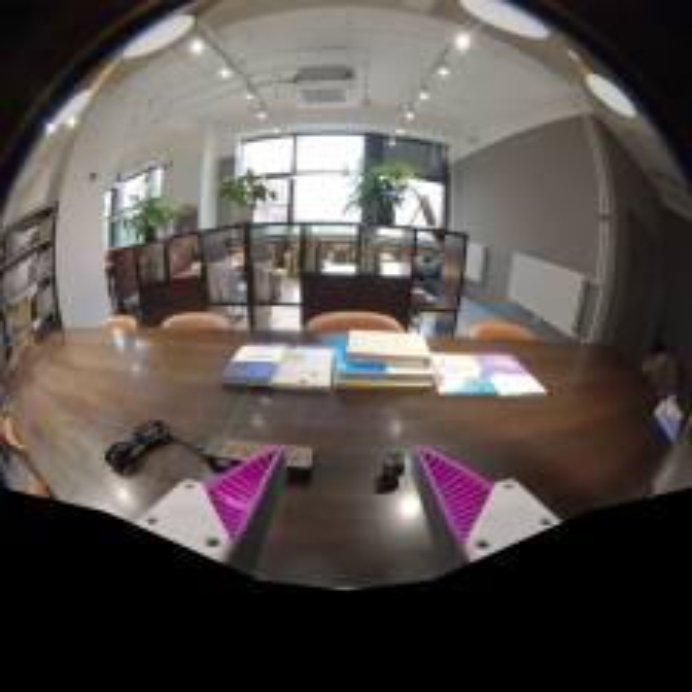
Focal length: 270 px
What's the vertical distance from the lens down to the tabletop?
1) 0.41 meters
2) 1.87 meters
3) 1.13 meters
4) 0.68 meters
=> 1
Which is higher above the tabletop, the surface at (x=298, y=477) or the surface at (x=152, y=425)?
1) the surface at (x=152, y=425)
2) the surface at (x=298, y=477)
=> 1
